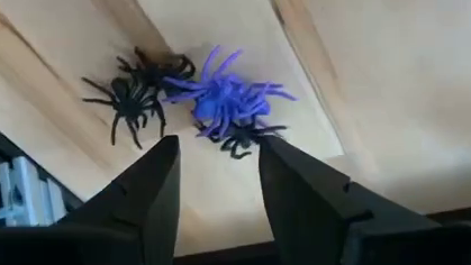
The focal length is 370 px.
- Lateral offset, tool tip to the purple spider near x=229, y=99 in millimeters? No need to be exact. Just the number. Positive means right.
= 3
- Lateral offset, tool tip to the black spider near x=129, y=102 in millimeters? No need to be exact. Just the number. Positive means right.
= -33
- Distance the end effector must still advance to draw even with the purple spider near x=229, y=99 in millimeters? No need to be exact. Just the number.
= 19
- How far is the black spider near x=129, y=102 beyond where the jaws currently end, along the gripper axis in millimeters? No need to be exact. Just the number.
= 30
